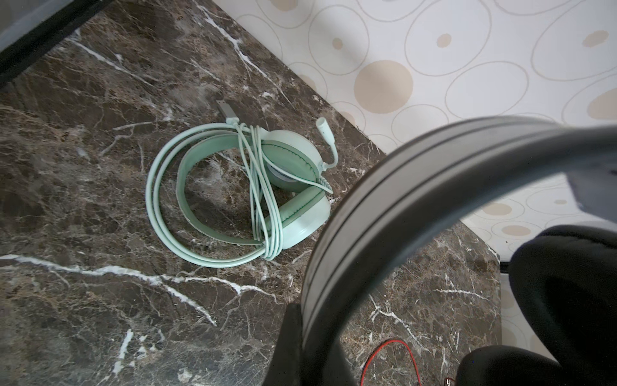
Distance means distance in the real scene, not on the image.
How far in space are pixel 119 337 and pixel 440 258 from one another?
63.5cm

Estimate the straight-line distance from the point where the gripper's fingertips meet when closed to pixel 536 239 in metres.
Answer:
0.123

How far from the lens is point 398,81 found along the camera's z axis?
15.02 inches

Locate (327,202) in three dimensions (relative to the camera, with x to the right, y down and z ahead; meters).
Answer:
(0.029, 0.013, 0.298)

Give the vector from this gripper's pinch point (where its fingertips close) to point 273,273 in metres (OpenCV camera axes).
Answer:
(-0.048, 0.064, 0.237)

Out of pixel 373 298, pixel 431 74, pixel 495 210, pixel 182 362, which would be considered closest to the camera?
pixel 182 362

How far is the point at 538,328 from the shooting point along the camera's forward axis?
0.121 m

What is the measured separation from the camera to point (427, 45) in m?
0.322

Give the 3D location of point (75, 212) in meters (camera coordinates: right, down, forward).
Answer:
(-0.251, 0.019, 0.235)

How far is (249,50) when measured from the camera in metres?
0.384

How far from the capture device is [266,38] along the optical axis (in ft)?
1.297

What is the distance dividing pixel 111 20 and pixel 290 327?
418 mm

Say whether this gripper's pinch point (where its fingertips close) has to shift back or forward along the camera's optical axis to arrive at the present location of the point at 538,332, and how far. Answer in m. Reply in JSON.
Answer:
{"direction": "forward", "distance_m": 0.029}

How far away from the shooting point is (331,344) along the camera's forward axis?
6.0 centimetres

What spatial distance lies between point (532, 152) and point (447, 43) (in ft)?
1.191

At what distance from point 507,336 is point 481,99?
732 mm

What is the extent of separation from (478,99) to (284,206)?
1.205 ft

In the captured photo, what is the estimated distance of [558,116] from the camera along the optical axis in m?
0.338

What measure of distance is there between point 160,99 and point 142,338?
0.279 metres

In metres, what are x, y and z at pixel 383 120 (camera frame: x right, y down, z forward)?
(0.165, -0.144, 0.459)

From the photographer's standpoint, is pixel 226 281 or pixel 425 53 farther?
pixel 425 53

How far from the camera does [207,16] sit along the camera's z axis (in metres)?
0.356

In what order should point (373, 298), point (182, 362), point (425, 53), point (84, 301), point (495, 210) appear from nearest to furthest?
point (84, 301) < point (182, 362) < point (425, 53) < point (373, 298) < point (495, 210)

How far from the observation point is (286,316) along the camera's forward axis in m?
0.082

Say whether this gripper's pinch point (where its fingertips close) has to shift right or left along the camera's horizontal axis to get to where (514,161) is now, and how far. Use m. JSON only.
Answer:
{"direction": "right", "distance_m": 0.047}

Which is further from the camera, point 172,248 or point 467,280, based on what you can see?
point 467,280

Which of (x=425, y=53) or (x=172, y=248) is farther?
(x=425, y=53)
